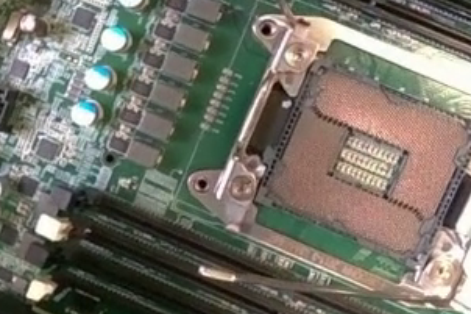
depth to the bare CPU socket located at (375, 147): 20.2 cm
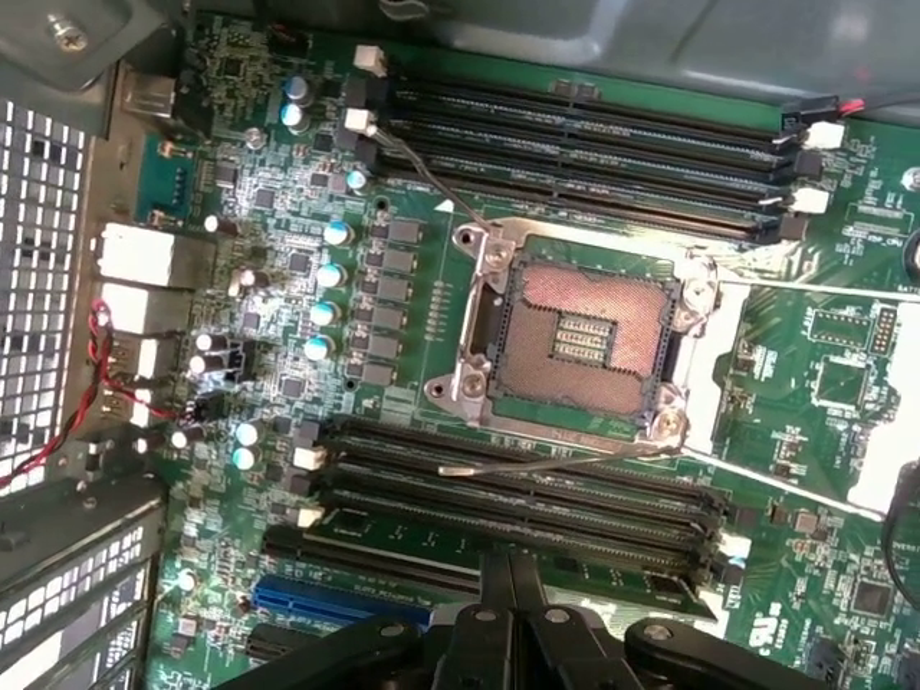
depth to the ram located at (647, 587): 19.1 cm
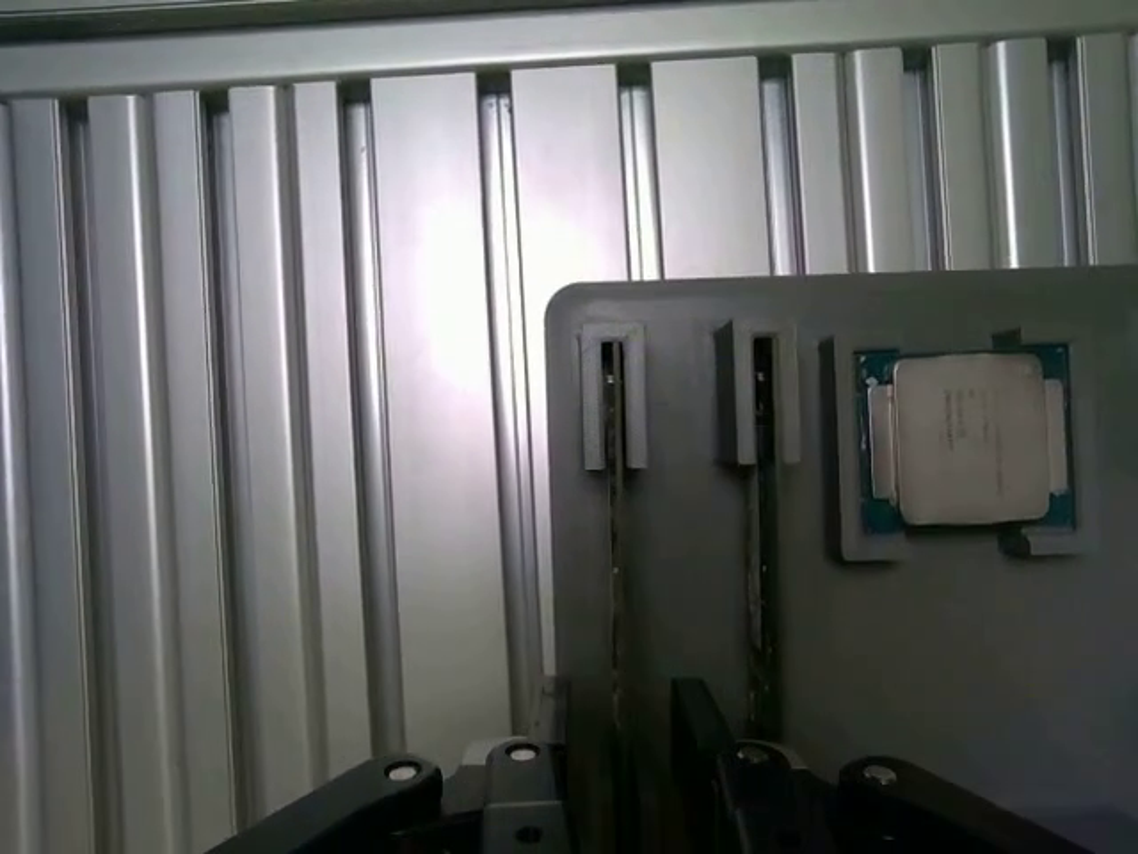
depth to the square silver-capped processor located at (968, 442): 17.2 cm
